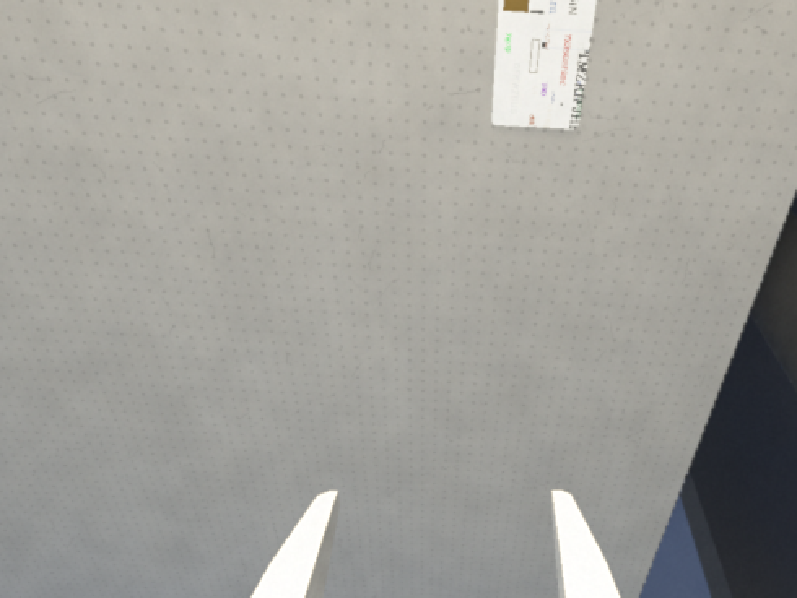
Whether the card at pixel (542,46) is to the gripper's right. Yes
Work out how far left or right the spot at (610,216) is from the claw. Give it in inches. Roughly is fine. 4 inches right
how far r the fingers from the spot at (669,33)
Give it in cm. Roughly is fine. 32 centimeters
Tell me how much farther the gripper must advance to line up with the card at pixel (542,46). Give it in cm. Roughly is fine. 29 centimeters
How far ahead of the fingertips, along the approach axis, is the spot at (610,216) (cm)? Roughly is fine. 29 centimeters
